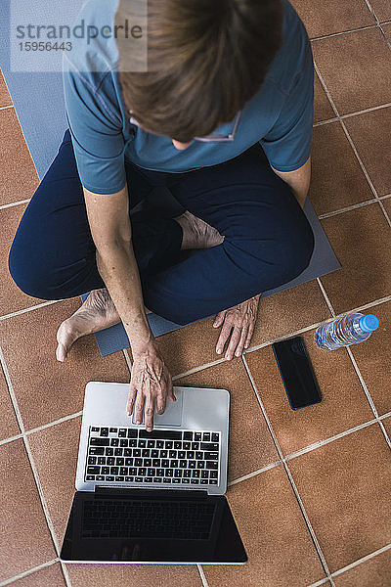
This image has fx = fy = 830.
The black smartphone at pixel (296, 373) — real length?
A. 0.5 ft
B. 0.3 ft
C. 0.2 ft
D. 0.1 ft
A.
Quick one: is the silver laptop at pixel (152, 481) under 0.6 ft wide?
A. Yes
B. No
B.
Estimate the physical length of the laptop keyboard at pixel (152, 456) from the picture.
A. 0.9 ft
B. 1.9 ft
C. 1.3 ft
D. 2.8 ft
A.
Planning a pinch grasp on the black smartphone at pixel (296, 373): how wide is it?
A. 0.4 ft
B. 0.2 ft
B.
